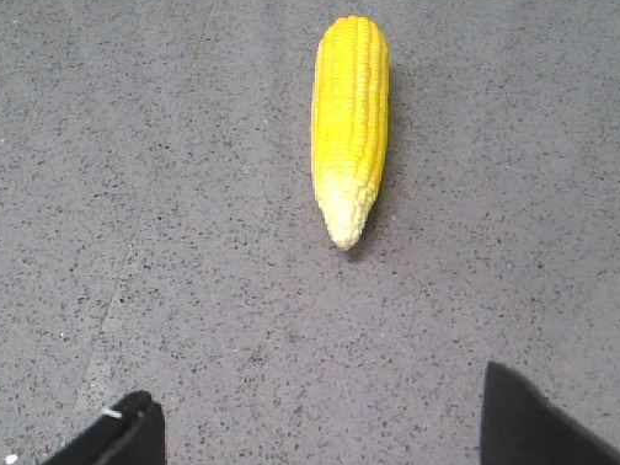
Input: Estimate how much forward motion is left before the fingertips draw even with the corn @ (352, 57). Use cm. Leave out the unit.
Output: 30.8
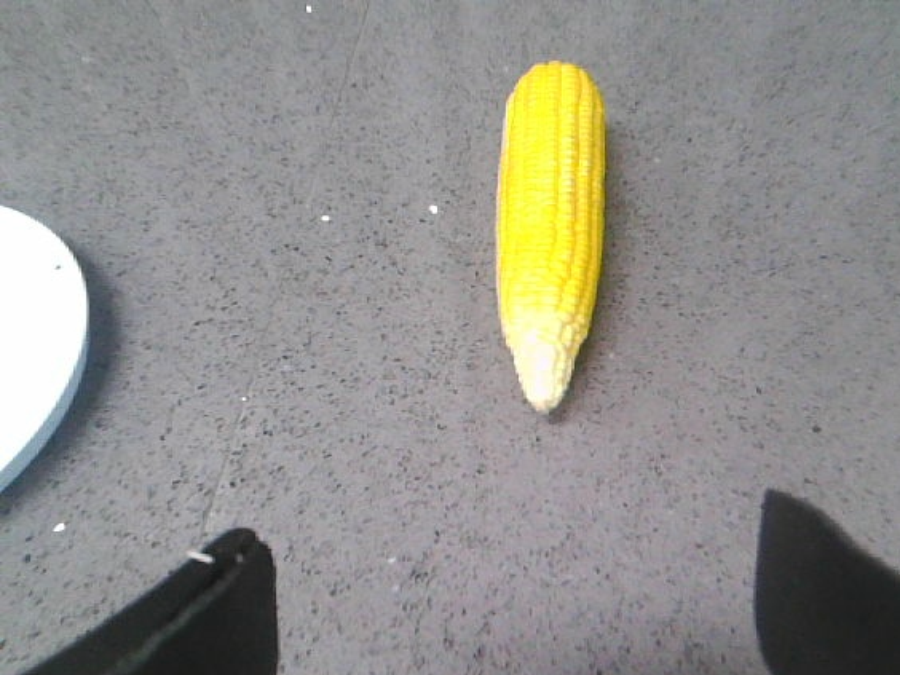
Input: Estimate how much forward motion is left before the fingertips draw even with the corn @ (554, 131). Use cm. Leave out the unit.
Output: 26.7
